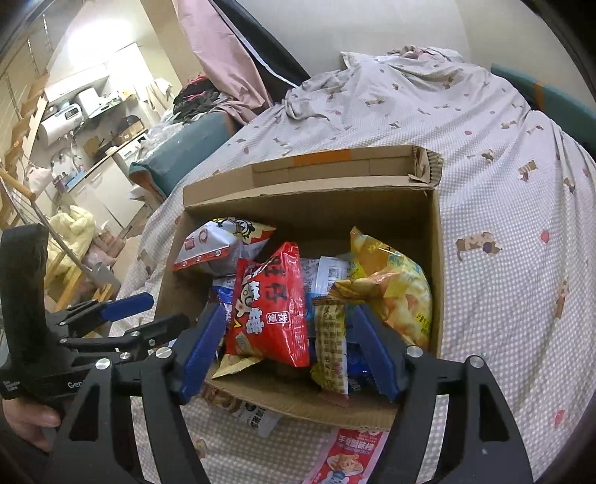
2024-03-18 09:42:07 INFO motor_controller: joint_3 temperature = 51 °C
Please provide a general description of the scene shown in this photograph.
An open cardboard box holding assorted colourful packets rests on a bed with a light, patterned cover. Black gripper jaws with blue pads extend into the foreground, and a hand is visible at the lower left. Behind the bed, clothing and a cluttered area with white fixtures can be seen.

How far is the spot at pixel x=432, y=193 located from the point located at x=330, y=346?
14.5 centimetres.

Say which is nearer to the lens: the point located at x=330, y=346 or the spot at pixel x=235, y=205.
The point located at x=330, y=346.

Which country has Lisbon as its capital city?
Lisbon is the capital city of Portugal.

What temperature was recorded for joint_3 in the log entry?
51 °C

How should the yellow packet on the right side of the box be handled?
It should be gripped gently by its edge so that the packaging and its contents are not crushed.

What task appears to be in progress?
A gripper appears to be used to place packets into, or remove them from, an open container.

